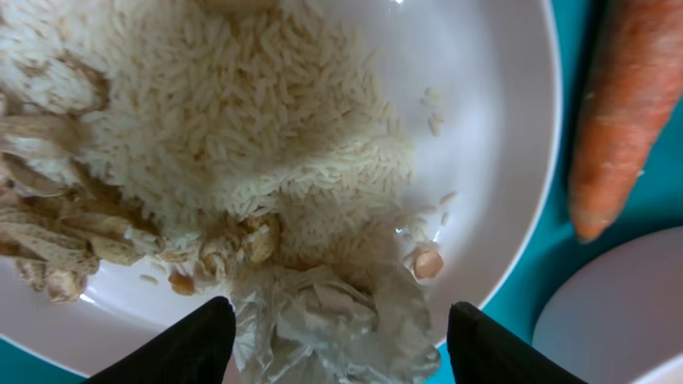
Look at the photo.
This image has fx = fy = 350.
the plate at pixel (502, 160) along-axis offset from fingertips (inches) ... 0.9
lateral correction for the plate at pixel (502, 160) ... right
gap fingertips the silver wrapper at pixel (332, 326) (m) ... 0.005
